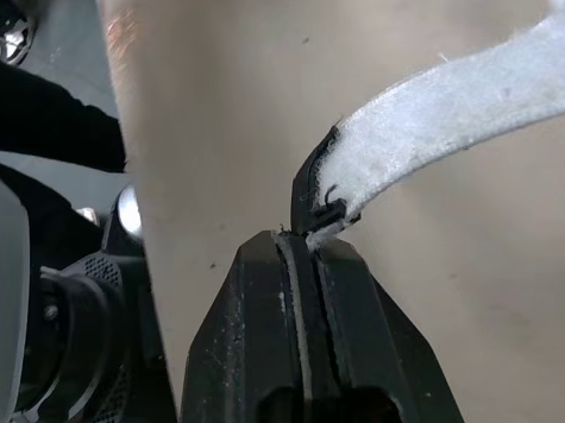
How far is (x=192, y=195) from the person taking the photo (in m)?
0.185

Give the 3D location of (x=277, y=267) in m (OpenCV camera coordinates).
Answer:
(-0.001, 0.009, 0.072)

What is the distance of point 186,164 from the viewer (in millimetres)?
193

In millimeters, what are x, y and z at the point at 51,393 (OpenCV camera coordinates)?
(-129, 102, 251)

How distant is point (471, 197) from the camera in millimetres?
132

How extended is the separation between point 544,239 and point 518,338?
0.084 feet

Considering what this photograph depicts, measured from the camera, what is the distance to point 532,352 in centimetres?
11.4

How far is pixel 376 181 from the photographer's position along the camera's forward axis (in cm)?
8.3

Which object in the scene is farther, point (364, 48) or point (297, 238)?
point (364, 48)

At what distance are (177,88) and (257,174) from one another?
7.1cm

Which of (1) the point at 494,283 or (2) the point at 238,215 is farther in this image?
(2) the point at 238,215

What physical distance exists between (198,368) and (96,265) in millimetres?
275

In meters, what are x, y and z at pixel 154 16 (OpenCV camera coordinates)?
(-0.070, -0.107, 0.245)

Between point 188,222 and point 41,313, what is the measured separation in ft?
0.402

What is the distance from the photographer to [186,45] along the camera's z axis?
221mm

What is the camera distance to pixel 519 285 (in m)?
0.120

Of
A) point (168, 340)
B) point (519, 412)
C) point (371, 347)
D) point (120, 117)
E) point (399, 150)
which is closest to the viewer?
point (371, 347)

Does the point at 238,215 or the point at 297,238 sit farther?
the point at 238,215

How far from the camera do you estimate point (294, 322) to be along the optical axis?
0.209 feet

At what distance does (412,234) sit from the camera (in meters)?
0.137

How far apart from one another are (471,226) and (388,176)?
0.186 feet

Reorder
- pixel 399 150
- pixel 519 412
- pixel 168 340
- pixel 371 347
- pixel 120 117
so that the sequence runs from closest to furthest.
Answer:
1. pixel 371 347
2. pixel 399 150
3. pixel 519 412
4. pixel 168 340
5. pixel 120 117
